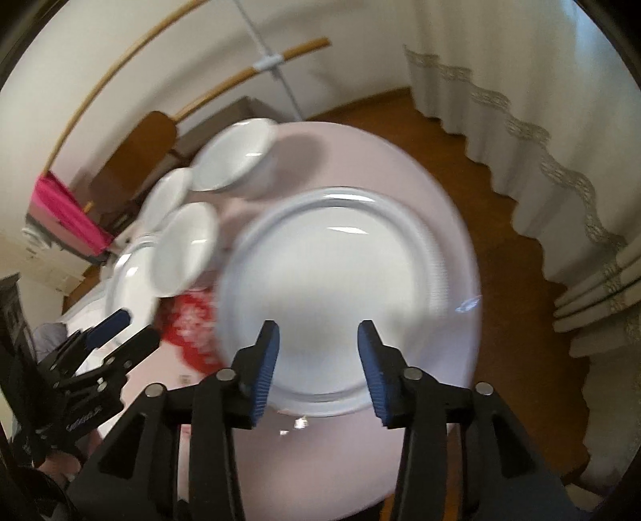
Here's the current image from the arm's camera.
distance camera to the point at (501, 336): 69.3cm
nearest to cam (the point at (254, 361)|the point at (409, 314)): the point at (254, 361)
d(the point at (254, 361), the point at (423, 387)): 6.0cm
